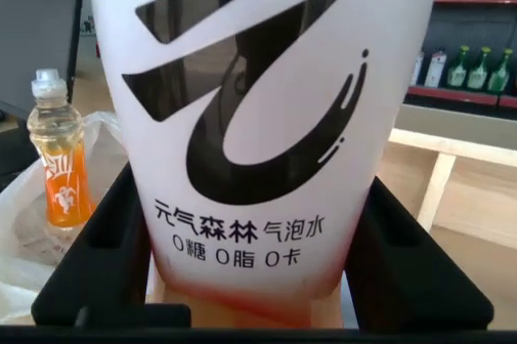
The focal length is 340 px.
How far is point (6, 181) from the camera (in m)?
0.568
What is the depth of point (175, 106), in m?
0.061
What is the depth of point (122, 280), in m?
0.071
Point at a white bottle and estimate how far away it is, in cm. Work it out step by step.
Location: (438, 60)
Edge pixels: (430, 86), (442, 48)
Size in pixels = √((442 − 430)² + (86 − 48)²) = 40 px
Actual size ≈ 19.4 cm
Distance from the camera = focal length × actual size / size in pixels = 340 × 19.4 / 40 = 164.9 cm
